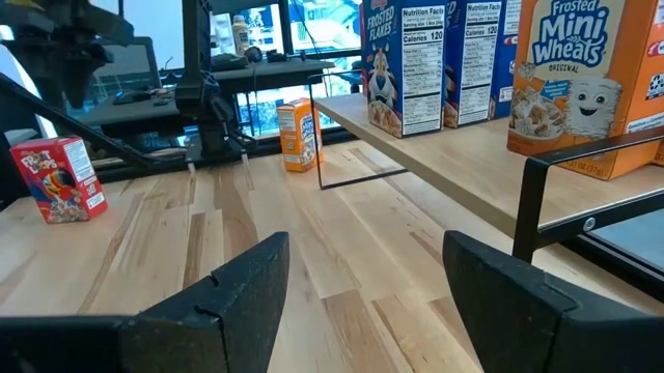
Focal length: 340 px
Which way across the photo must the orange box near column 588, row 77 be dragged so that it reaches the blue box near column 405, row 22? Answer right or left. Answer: Left.
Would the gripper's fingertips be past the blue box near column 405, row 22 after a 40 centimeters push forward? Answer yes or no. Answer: Yes.
